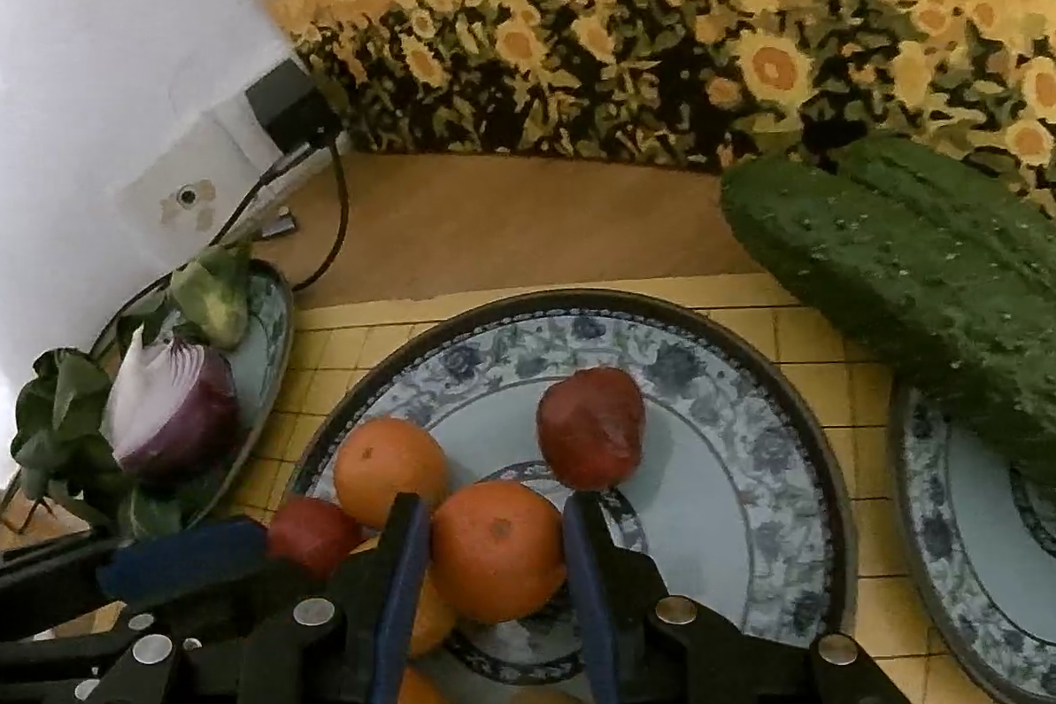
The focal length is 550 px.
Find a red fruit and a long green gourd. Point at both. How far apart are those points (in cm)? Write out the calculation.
Red fruit: at (588, 414), depth ≈ 13.5 cm
Long green gourd: at (951, 306), depth ≈ 9.1 cm
Gap across the image ≈ 8.4 cm
Depth gap = 13.5 - 9.1 = 4.4 cm
Straight-line distance = √(gap across the image² + depth gap²) = √(8.4² + 4.4²) = 9.5 cm
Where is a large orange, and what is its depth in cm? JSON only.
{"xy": [499, 567], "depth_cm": 11.4}
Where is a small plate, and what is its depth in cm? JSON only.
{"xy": [736, 502], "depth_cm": 13.3}
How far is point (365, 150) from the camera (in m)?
0.341
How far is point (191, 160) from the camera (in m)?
0.304
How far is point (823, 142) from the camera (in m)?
0.166
